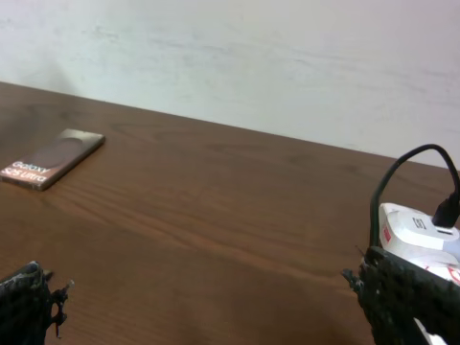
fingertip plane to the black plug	180 mm
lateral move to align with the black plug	Right 240 mm
